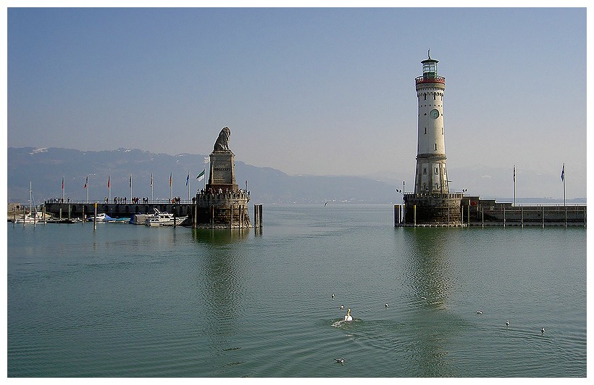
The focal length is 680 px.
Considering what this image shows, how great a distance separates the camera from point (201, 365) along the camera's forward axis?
22938 mm

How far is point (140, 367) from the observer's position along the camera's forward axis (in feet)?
74.3

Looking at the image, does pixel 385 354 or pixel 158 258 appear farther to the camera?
pixel 158 258

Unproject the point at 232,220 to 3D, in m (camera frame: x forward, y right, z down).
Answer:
(78.62, -7.46, 3.20)

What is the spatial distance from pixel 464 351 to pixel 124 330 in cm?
1325

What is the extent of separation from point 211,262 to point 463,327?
25440 millimetres

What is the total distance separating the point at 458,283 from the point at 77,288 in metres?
21.7

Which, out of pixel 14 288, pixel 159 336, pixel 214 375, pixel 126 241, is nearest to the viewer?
pixel 214 375

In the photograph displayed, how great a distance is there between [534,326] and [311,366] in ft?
34.9

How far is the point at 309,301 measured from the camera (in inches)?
1304

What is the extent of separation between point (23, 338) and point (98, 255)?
28532mm

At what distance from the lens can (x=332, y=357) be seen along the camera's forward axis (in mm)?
23453

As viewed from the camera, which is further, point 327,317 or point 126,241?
point 126,241

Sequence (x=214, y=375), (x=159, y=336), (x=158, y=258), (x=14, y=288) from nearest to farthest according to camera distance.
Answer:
(x=214, y=375) < (x=159, y=336) < (x=14, y=288) < (x=158, y=258)

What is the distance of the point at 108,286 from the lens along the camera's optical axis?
37.8 m

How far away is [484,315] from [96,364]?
16660 mm

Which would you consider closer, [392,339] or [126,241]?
[392,339]

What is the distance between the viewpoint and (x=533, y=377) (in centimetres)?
2172

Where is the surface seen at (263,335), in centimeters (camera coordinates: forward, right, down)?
(2644, -132, 558)

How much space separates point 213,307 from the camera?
1271 inches

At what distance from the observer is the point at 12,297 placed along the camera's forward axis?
34.0 m

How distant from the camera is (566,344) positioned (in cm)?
2516

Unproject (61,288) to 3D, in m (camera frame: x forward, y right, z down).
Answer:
(37.09, -12.94, 5.25)
